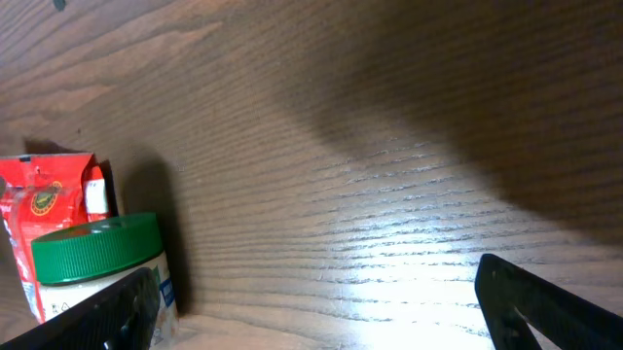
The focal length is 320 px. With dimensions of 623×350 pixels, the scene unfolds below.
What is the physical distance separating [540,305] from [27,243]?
31.4cm

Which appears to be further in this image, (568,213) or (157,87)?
(157,87)

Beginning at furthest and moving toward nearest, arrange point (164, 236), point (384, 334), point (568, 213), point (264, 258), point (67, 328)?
point (164, 236)
point (264, 258)
point (384, 334)
point (568, 213)
point (67, 328)

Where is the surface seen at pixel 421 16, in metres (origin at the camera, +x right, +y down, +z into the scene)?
(0.044, -0.062, 0.124)

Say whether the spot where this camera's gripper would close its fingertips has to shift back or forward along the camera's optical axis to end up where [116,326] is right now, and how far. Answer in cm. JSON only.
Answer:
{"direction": "back", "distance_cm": 1.8}

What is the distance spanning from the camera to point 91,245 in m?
0.17

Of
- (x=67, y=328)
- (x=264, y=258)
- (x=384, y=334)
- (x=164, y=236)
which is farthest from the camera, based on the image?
(x=164, y=236)

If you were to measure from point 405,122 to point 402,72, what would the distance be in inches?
0.81

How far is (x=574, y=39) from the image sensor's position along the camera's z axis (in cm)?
10.4

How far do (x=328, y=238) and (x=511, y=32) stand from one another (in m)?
0.11

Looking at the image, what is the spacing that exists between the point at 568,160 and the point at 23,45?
37.8 cm

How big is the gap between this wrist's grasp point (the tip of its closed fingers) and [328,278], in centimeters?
7.1

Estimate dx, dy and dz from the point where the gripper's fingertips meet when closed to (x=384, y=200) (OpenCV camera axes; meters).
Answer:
(0.035, -0.023, 0.048)

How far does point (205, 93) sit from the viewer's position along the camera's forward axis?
18.0cm

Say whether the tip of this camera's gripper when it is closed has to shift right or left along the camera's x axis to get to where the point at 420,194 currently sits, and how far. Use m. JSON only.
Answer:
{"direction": "right", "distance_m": 0.048}

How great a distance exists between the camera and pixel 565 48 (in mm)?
106

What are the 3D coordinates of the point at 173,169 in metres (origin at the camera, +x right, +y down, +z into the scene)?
(-0.086, -0.003, 0.202)

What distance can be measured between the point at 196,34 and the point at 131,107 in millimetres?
74

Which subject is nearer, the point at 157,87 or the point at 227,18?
the point at 227,18

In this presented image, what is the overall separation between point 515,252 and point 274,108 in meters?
0.12

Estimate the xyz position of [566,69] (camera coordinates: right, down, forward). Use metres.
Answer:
(0.088, -0.036, 0.106)

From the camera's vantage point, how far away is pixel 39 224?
0.755 feet

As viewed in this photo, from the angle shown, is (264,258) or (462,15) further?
(264,258)

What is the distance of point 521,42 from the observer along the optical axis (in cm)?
11.1

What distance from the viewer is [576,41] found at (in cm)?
10.4

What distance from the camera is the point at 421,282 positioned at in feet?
0.46

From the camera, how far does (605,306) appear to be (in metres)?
0.11
